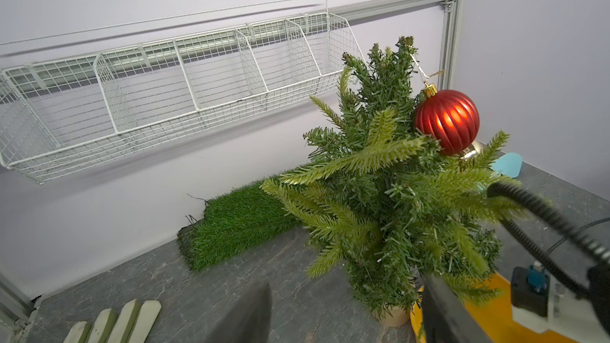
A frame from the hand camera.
How far away from the fingertips is the ribbed red ornament, in inches?

about 7 inches

